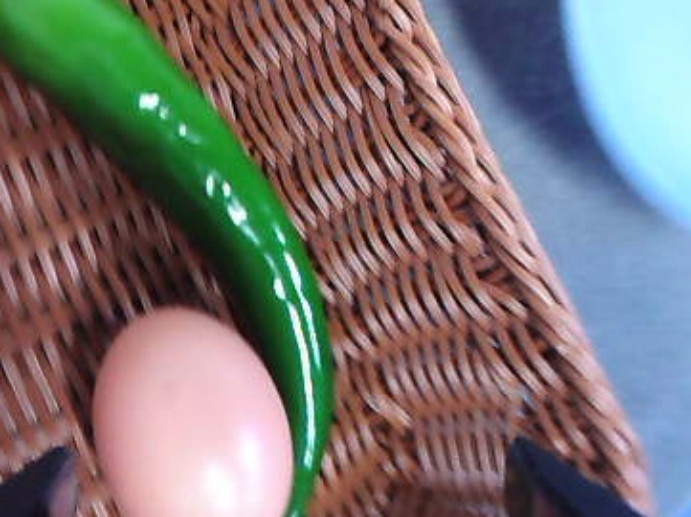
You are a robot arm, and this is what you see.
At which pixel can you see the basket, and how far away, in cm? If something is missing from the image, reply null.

471,295, 23.1cm

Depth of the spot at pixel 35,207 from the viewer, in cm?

22.3cm

